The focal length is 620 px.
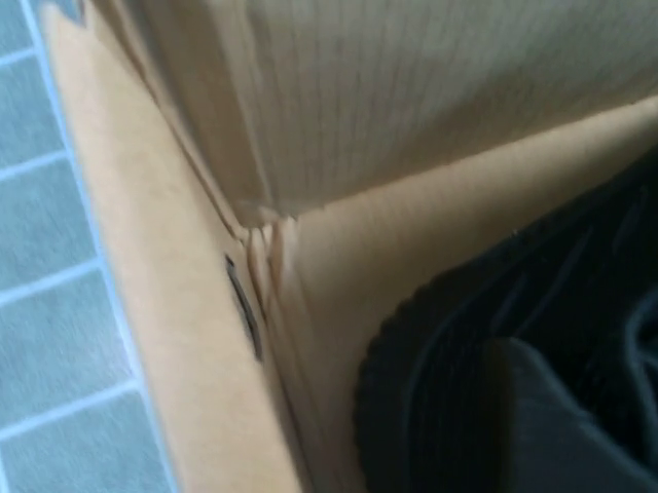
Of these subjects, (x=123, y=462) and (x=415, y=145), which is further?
(x=123, y=462)

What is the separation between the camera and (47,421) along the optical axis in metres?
0.20

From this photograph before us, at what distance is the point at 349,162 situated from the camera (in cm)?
16.7

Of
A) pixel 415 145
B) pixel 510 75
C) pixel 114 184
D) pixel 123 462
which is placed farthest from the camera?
pixel 123 462

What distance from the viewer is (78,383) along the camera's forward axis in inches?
7.81

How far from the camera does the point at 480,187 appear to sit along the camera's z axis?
0.20m

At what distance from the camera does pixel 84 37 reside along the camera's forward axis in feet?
0.26

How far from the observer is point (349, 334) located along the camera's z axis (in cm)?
19.4

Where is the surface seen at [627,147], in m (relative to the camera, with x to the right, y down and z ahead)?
(0.096, -0.036, 0.199)

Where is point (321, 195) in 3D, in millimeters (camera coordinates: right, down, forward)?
(-1, -19, 185)

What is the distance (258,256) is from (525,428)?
0.13 metres

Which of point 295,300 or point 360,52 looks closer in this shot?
point 360,52

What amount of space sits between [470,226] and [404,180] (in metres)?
0.03

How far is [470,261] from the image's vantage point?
18.9cm

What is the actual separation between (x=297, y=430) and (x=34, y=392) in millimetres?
84

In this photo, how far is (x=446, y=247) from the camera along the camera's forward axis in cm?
19.7

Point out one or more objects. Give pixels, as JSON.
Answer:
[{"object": "box", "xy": [176, 267]}]

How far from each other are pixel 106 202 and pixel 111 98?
1.6 cm
